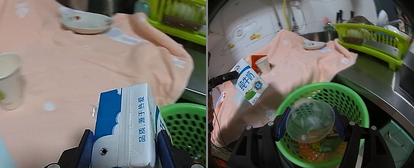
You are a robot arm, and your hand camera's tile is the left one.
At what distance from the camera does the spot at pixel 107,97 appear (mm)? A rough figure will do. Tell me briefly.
The camera is 137 millimeters from the spot at pixel 107,97.
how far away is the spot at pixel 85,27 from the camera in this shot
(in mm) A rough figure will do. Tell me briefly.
Looks like 588 millimeters.
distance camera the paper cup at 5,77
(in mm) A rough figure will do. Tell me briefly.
About 246 millimeters from the camera.
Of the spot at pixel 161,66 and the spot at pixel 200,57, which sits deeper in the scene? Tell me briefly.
The spot at pixel 200,57 is the more distant one.
